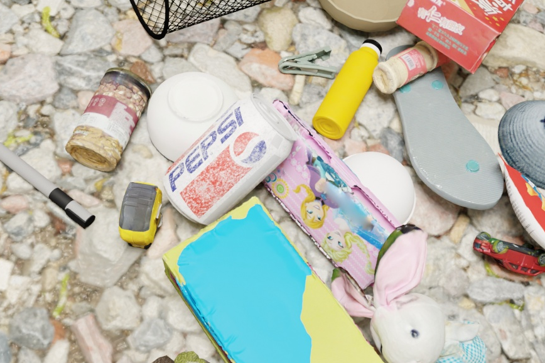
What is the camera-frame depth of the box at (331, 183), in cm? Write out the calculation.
Opposite edges: (273, 102), (391, 232)
True size across the line of sight ≈ 19.5 cm
Apparent size = √((391 - 273)² + (232 - 102)²) = 176 px
Focal length ≈ 580 px
Distance from the camera = focal length × true size / apparent size = 580 × 19.5 / 176 = 64.3 cm
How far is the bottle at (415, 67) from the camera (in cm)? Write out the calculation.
Opposite edges: (374, 84), (436, 50)
True size across the line of sight ≈ 9.0 cm
Apparent size = √((436 - 374)² + (84 - 50)²) = 71 px
Distance from the camera = focal length × true size / apparent size = 580 × 9.0 / 71 = 73.5 cm
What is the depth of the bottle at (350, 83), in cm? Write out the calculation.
Opposite edges: (376, 40), (323, 136)
True size across the line of sight ≈ 13.8 cm
Apparent size = √((376 - 323)² + (136 - 40)²) = 110 px
Distance from the camera = focal length × true size / apparent size = 580 × 13.8 / 110 = 72.8 cm
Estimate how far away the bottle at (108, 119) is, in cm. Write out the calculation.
Opposite edges: (134, 73), (84, 166)
True size across the line of sight ≈ 11.7 cm
Apparent size = √((134 - 84)² + (166 - 73)²) = 106 px
Distance from the camera = focal length × true size / apparent size = 580 × 11.7 / 106 = 64.0 cm
